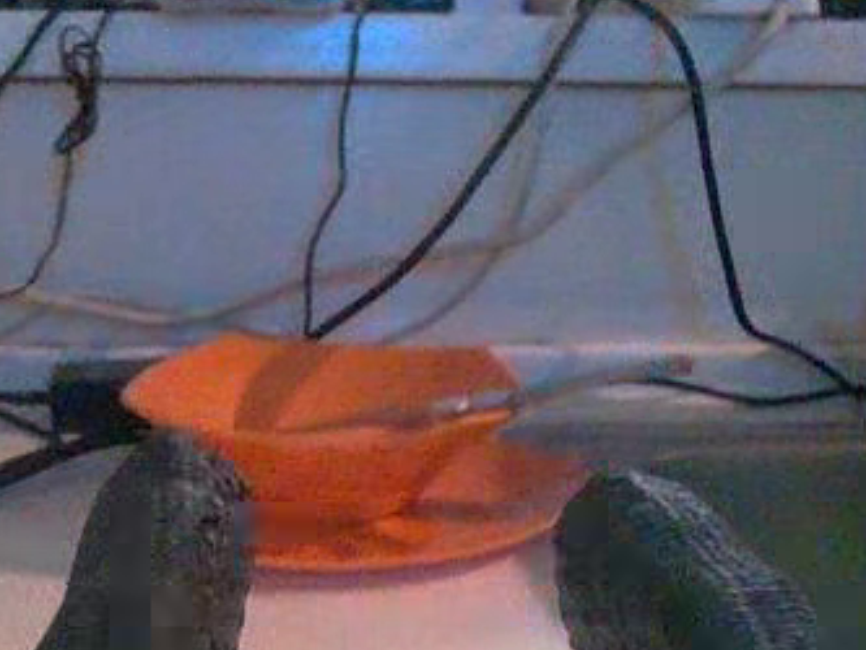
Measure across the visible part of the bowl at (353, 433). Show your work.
Actual size ≈ 15.0 cm
Edges: (152, 422), (480, 441)
Size in the image = √((480 − 152)² + (441 − 422)²) = 329 px
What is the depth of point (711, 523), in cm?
8.6
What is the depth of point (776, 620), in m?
0.072
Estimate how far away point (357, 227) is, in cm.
64.0
